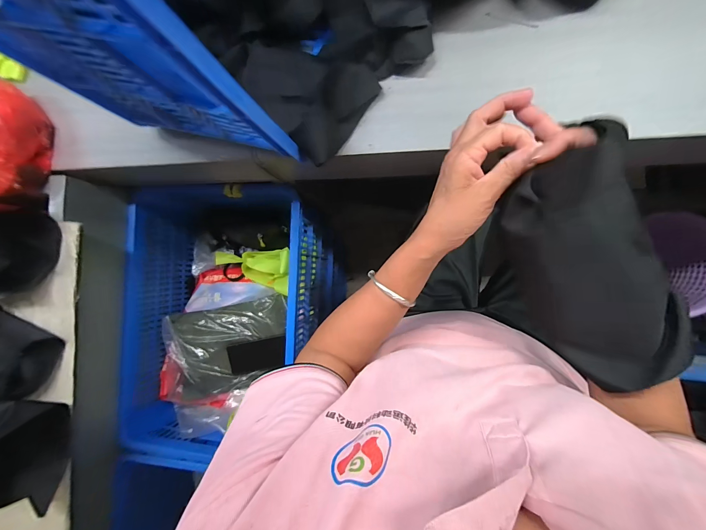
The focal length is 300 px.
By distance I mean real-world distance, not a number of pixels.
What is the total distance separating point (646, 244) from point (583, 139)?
0.364 ft

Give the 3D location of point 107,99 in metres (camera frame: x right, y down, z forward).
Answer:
(-0.353, -0.238, 0.434)

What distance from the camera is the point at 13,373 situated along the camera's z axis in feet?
1.801

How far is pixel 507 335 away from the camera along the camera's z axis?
0.429 metres

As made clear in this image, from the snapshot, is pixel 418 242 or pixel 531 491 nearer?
pixel 531 491

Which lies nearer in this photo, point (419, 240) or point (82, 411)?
point (419, 240)

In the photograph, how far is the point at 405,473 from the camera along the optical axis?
7.72 inches

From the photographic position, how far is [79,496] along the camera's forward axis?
1.836 feet

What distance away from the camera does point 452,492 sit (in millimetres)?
186

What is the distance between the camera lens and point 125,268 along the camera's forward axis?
27.45 inches

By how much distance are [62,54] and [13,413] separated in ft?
1.789

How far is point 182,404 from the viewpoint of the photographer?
0.774 m

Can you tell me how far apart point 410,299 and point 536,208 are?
152 mm

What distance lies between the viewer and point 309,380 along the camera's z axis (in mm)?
303

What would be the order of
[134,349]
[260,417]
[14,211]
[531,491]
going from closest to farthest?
[531,491], [260,417], [14,211], [134,349]

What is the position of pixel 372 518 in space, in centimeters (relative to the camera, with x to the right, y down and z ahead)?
(1.1, 14.6, 17.4)

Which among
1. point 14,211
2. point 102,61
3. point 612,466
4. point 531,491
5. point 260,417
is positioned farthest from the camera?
point 14,211

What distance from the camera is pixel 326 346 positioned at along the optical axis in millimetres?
360

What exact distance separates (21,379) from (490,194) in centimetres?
82.6

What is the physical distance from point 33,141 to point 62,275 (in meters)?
0.248

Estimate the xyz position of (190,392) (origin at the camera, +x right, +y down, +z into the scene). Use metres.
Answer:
(-0.427, 0.335, 0.793)

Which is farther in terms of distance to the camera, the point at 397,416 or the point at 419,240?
the point at 419,240

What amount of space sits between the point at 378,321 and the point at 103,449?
0.667 metres
